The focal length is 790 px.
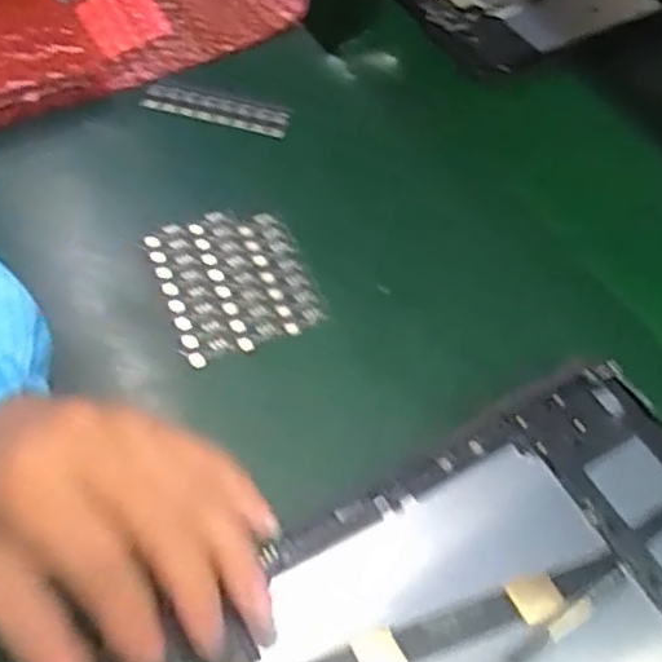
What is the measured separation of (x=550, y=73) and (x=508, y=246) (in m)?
0.158

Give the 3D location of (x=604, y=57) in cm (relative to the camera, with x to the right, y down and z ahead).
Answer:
(19.4, -19.4, 53.3)

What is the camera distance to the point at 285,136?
493mm

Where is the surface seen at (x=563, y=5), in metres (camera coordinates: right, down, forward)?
(0.171, -0.240, 0.554)

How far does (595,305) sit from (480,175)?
111 millimetres

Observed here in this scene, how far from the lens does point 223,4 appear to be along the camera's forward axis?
21.98 inches

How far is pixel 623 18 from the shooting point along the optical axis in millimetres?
549

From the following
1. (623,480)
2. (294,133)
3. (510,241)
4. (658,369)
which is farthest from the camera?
(294,133)

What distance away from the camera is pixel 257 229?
17.32 inches

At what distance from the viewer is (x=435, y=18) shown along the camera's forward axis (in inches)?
21.45

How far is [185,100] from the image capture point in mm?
500

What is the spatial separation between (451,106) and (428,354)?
0.617 ft

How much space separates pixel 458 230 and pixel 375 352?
0.091 metres

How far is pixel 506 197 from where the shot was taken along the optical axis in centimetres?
46.0

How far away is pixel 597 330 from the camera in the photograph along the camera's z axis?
16.13 inches

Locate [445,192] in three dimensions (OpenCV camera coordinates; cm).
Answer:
(6.9, -8.4, 46.6)

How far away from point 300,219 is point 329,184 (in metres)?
0.029

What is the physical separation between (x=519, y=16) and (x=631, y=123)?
120mm

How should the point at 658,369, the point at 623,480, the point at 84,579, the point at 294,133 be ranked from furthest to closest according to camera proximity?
the point at 294,133 > the point at 658,369 > the point at 623,480 > the point at 84,579

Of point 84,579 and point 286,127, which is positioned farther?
point 286,127

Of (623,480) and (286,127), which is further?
(286,127)

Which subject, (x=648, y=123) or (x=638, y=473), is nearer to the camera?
(x=638, y=473)

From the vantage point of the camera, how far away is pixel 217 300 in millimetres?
415
